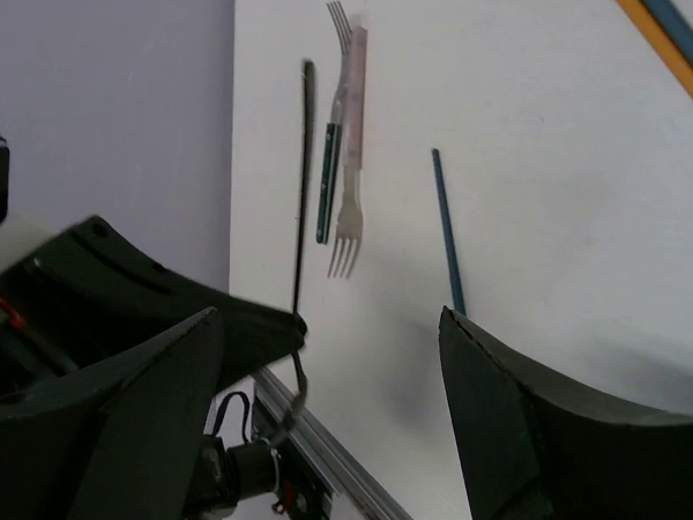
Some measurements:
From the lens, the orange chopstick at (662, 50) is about 18.9 cm away.
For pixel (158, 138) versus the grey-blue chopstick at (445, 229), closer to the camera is the grey-blue chopstick at (445, 229).
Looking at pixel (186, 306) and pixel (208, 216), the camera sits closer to pixel (186, 306).
